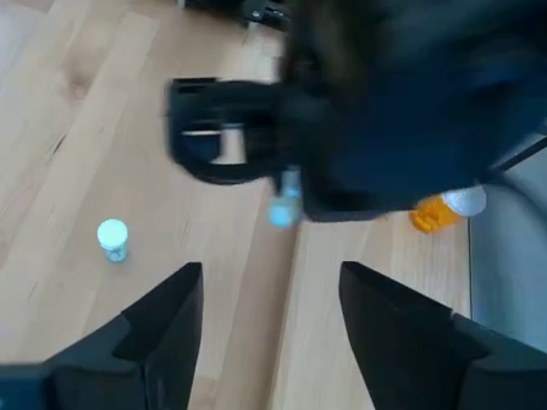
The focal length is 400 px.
Would a hand coming straight in from the left edge of the frame pass the smaller bottle at <456, 205>'s horizontal position before reaching the small bottle at <114, 231>'s?
(a) yes
(b) no

b

If the smaller bottle at <456, 205> were pulled directly toward the small bottle at <114, 231>, would it move to the right or left in the image?
(a) left
(b) right

a

